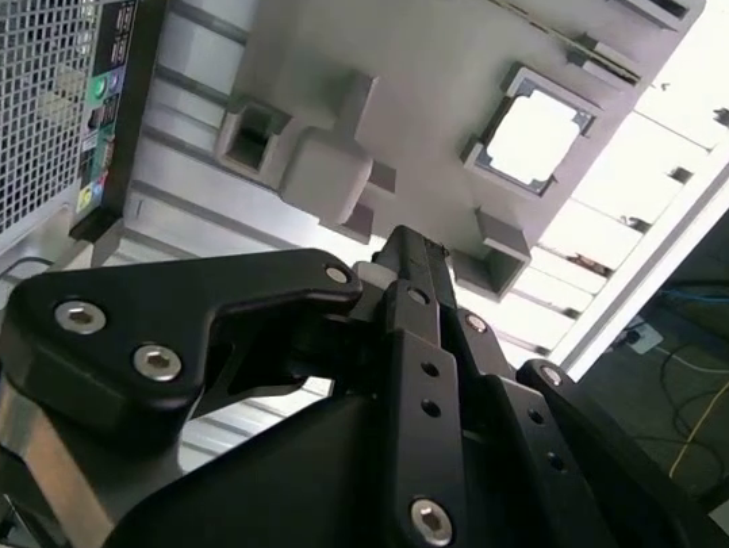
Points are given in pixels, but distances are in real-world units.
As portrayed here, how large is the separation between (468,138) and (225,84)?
0.151m

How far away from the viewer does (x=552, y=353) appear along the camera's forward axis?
41.4 centimetres

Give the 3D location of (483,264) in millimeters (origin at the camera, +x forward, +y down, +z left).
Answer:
(368, -6, -82)

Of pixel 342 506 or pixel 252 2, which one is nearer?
pixel 342 506

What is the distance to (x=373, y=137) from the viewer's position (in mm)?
331

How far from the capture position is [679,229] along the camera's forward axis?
0.356 meters

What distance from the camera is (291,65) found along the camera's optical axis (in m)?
0.314

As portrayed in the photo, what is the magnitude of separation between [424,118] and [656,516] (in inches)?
10.75

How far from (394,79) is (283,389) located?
0.248m

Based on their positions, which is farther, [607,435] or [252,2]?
[252,2]

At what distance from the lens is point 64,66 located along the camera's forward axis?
247 mm

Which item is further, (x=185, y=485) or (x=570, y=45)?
(x=570, y=45)

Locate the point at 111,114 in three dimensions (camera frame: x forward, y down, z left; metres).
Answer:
(0.316, -0.093, 0.148)

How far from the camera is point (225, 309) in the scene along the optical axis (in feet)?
0.289

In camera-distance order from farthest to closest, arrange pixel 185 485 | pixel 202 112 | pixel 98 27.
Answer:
pixel 202 112 → pixel 98 27 → pixel 185 485

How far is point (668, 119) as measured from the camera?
321mm

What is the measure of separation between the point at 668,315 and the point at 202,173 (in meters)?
1.285

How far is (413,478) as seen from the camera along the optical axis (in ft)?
0.219

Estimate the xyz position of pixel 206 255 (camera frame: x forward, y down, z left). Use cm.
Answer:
(38.9, -1.4, 11.4)

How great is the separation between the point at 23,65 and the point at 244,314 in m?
0.194

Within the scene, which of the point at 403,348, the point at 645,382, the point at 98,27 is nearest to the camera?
the point at 403,348

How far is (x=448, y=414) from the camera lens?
8.3 centimetres

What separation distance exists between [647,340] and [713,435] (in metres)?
0.485
